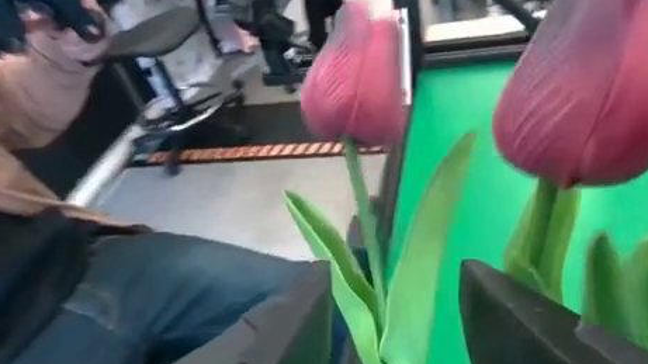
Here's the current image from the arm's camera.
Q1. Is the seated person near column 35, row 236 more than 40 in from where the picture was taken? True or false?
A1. False.

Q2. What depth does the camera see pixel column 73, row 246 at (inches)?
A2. 28.8 in.

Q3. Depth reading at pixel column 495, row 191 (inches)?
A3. 20.0 in.

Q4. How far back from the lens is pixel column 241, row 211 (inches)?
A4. 78.2 in.

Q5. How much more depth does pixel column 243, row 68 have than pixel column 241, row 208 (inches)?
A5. 42.4 in.

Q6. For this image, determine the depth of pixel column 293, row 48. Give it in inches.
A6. 33.4 in.

